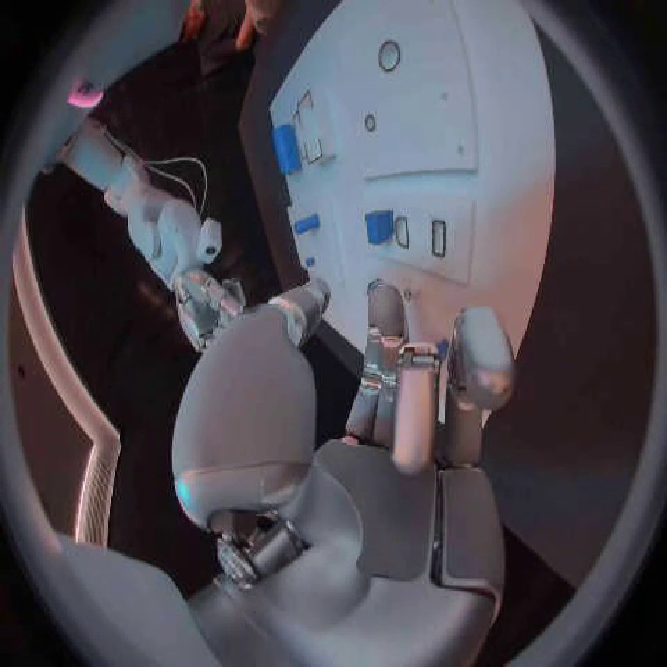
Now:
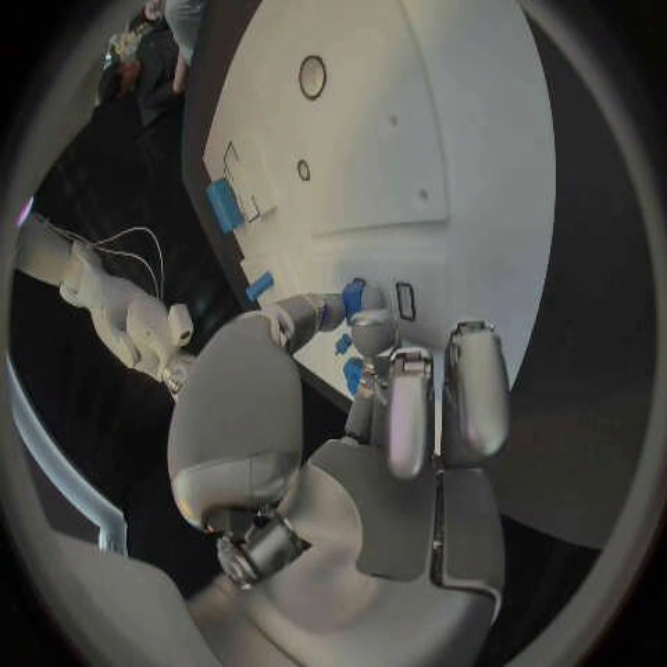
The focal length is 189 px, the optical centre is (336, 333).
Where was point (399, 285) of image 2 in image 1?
[435, 222]
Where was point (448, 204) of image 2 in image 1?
[477, 161]
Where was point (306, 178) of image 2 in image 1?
[371, 129]
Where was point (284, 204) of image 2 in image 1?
[344, 151]
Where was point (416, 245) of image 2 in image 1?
[451, 190]
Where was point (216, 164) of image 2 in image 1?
[281, 113]
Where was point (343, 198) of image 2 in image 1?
[399, 147]
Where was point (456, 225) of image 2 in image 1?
[483, 177]
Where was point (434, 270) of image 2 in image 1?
[464, 211]
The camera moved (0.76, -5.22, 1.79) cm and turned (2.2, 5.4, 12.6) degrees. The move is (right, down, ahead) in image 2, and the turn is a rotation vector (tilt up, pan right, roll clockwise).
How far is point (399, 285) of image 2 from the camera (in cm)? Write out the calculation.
In image 1: (435, 222)
Lens distortion: too large to triangulate
Depth: about 11.4 cm
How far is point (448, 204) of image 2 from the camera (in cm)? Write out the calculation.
In image 1: (477, 161)
Lens distortion: too large to triangulate
Depth: about 7.3 cm
